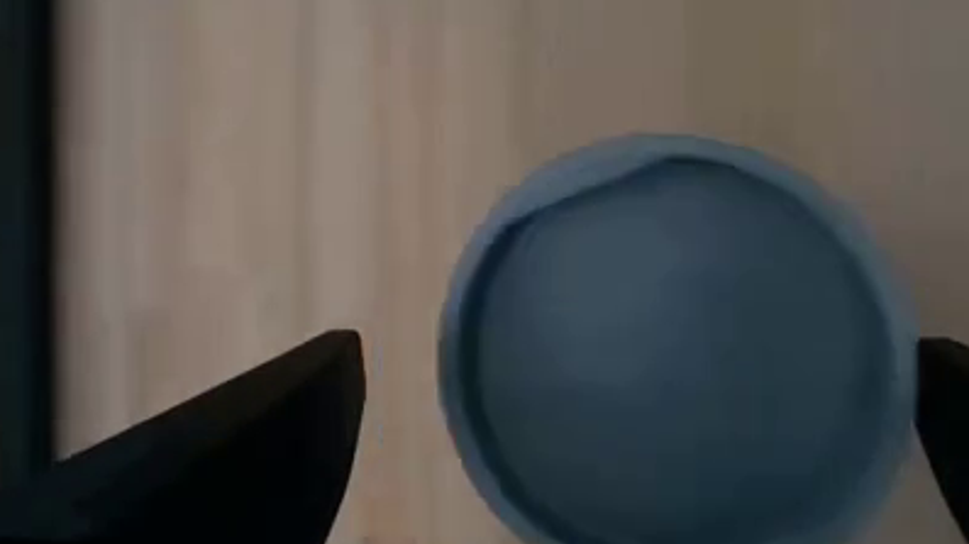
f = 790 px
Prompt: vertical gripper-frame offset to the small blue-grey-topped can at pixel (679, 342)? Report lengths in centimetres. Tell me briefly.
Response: Go 0.5 cm up.

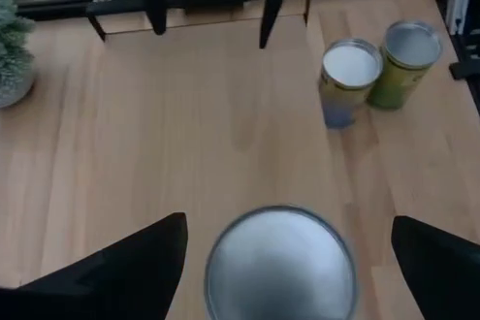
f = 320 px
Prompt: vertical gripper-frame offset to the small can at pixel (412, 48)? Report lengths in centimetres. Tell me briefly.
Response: Go 7.2 cm up.

